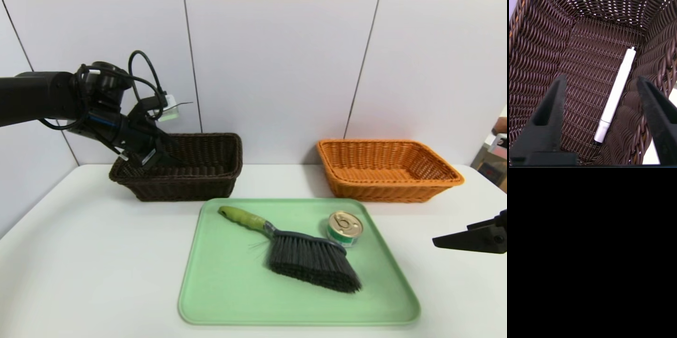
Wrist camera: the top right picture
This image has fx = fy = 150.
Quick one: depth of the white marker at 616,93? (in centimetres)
Close to 23.7 cm.
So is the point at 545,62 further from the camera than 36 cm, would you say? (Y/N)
N
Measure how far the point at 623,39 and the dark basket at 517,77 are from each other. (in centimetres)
approx 17.3 cm
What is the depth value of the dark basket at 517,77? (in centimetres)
About 21.1 cm.
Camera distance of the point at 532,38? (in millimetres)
209 mm.
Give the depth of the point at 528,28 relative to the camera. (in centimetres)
Close to 19.9 cm.
